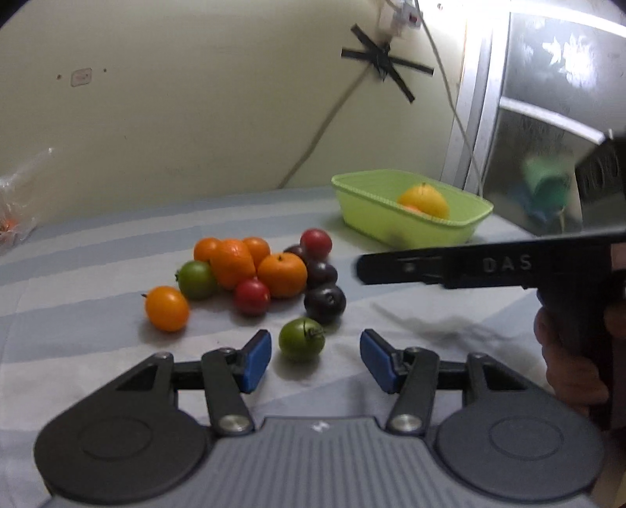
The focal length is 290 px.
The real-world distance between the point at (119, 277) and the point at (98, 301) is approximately 3.6 cm.
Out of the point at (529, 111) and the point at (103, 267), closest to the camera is the point at (103, 267).
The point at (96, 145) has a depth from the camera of 29.3 cm.
